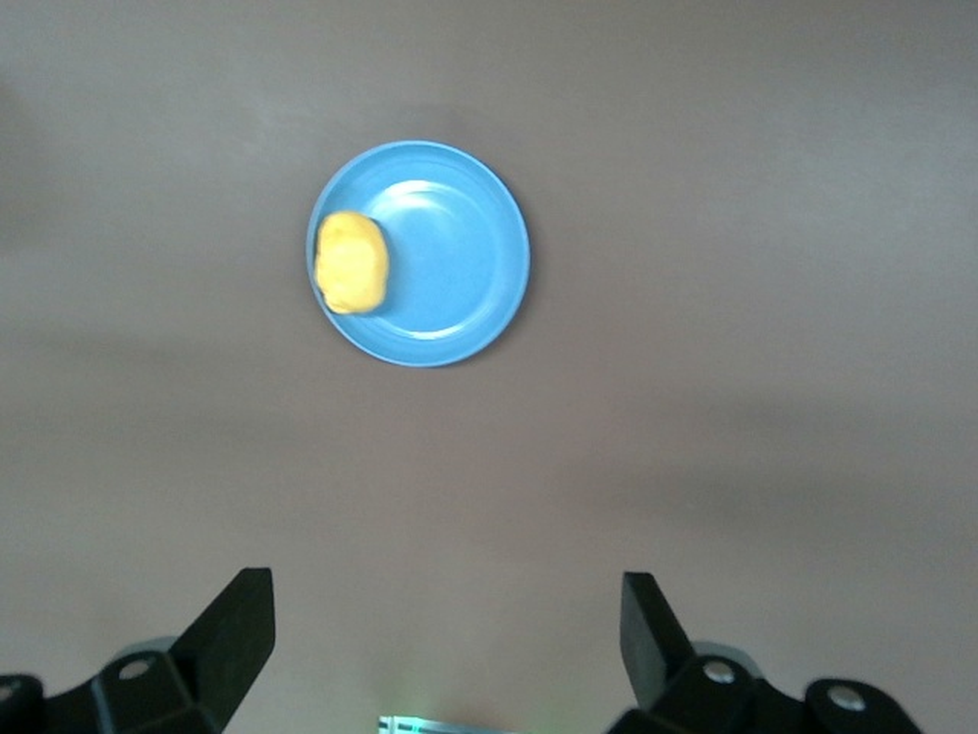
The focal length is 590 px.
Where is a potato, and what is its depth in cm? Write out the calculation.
Position in the image: (352, 265)
Edges: (352, 211), (352, 312)
Size in pixels = 312 - 211 = 101 px
Actual size ≈ 8.8 cm
Depth = focal length · actual size / size in pixels = 590 · 8.8 / 101 = 51.4 cm
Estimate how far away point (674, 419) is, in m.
0.57
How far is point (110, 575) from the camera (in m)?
0.65
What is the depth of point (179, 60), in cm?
53.0
